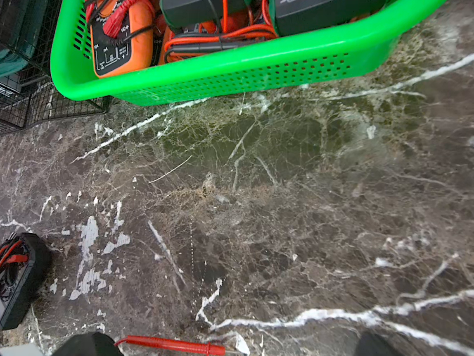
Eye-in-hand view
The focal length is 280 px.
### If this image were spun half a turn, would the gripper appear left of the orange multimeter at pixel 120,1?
Yes.

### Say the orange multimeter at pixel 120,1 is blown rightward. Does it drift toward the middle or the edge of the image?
The middle.

